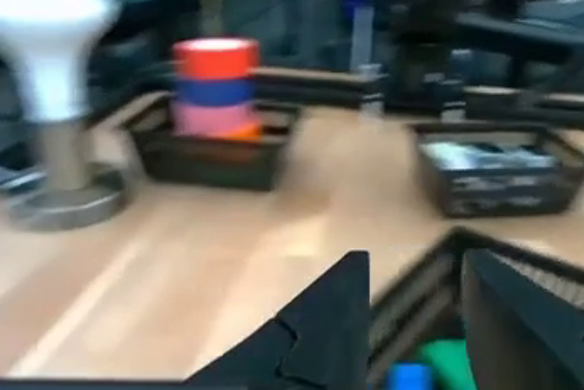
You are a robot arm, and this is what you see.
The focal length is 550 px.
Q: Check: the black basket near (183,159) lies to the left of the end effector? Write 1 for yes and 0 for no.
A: 1
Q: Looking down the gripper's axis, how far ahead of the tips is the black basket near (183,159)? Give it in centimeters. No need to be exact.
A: Around 37 centimeters
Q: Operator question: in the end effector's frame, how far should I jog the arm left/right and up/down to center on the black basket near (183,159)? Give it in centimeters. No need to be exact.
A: Left by 17 centimeters; down by 9 centimeters
